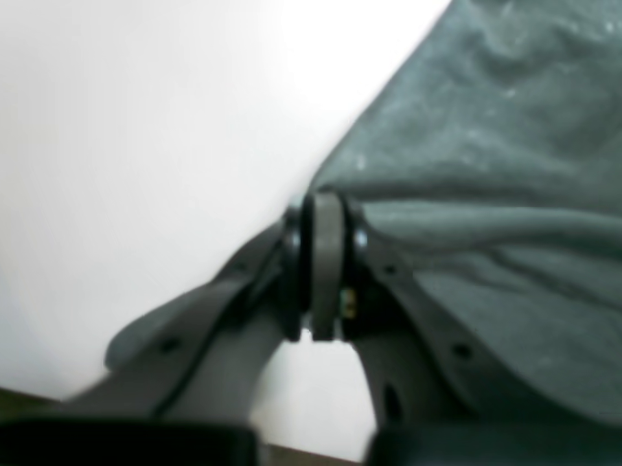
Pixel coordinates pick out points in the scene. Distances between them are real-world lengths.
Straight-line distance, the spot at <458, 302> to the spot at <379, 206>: 2.5 inches.
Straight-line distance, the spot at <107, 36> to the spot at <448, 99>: 6.0 inches.
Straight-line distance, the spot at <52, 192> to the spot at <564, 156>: 9.4 inches.
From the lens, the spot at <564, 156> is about 6.7 inches away.
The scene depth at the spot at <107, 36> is 5.9 inches.
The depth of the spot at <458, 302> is 6.9 inches.
